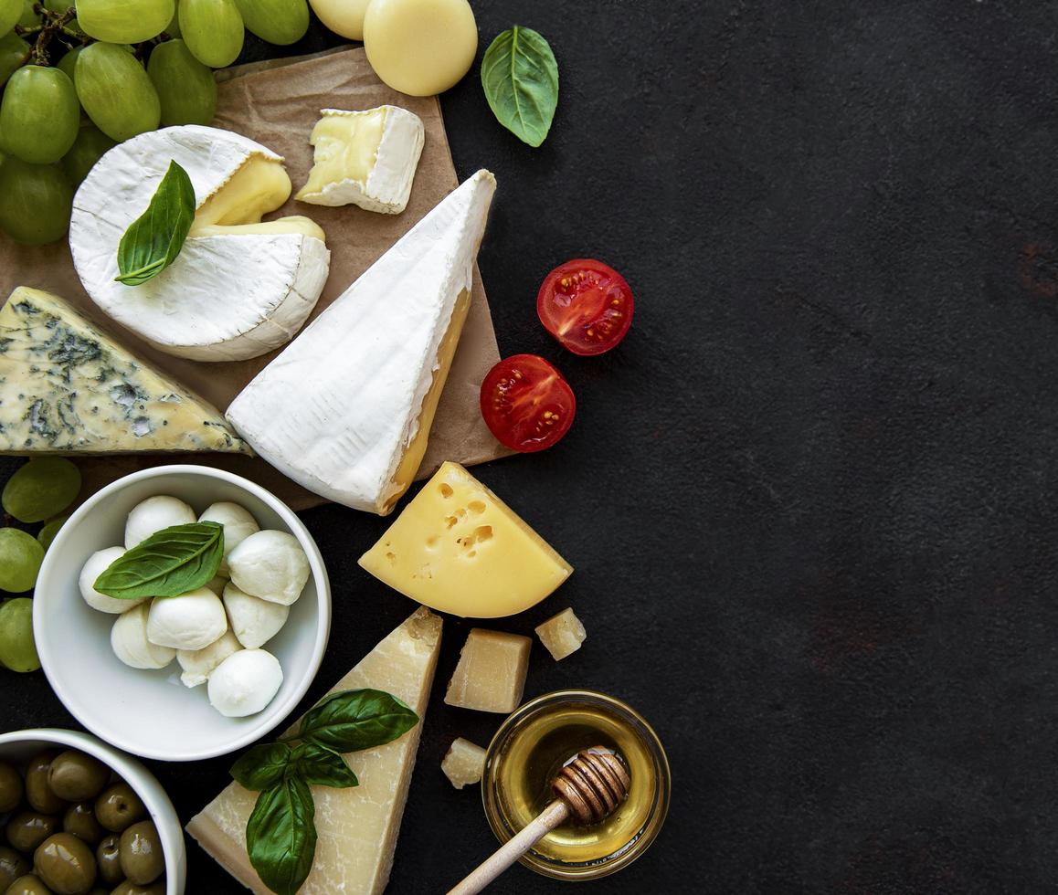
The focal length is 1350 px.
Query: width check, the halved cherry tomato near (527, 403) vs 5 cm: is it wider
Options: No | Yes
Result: No
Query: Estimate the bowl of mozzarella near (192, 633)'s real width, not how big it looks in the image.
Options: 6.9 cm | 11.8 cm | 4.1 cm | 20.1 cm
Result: 11.8 cm
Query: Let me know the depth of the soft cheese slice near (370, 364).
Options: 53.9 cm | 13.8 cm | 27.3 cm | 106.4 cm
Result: 53.9 cm
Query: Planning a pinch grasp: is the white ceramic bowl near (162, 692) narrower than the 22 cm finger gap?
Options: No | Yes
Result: Yes
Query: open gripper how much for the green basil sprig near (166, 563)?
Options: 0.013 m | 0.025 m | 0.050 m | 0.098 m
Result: 0.025 m
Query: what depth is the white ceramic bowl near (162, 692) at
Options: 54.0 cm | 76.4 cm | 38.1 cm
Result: 54.0 cm
